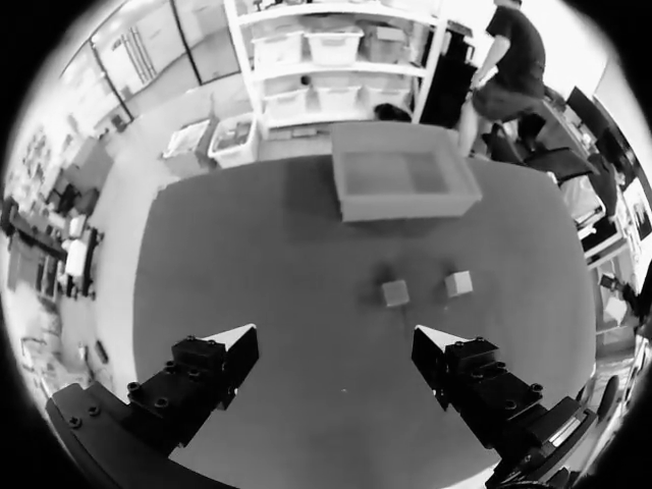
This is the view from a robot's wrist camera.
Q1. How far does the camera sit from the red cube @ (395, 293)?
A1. 264 millimetres.

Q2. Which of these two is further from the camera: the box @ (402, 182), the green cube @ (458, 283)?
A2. The box.

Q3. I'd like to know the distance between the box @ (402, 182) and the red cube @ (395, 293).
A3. 206 millimetres.

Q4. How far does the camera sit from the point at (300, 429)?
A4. 220 millimetres.

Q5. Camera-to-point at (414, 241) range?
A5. 321 millimetres.

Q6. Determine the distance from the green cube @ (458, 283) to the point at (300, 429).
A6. 308 millimetres.

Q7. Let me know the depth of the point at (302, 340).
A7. 266 millimetres.

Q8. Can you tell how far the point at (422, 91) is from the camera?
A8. 1058 millimetres.

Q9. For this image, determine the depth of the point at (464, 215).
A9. 341 millimetres.

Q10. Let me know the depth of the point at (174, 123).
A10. 1450 millimetres.

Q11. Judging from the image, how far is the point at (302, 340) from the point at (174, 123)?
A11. 2433 millimetres.

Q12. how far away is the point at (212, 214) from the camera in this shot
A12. 330 millimetres.

